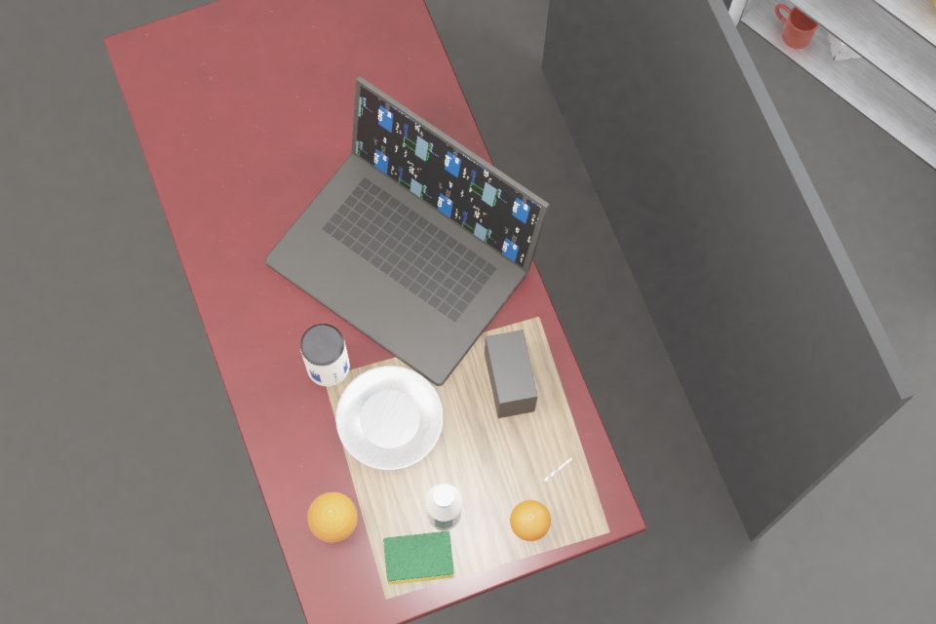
[request] how far away is the sponge near column 418, row 558 from the camera in this shot
Give it in feet.
[reply] approximately 7.5 ft
[request] What distance is the spot at pixel column 452, row 518 from the camera at (feet)?
[reply] approximately 7.4 ft
[request] Find the distance between the block near column 510, row 373 and the camera. Give it in feet.
[reply] approximately 7.6 ft
[request] The plate near column 389, row 417 vs the spot at pixel column 558, row 298: is the first one nearer the camera? Return a boolean.
[reply] true
[request] Give me the depth of the spot at pixel column 623, row 414. Give it in feet.
[reply] approximately 10.3 ft
[request] Of the spot at pixel column 193, row 58 and the spot at pixel column 918, row 264, which is a longer way from the camera?
[reply] the spot at pixel column 918, row 264
[request] What distance is the can near column 325, row 354 from the camera at (feet)?
[reply] approximately 7.5 ft
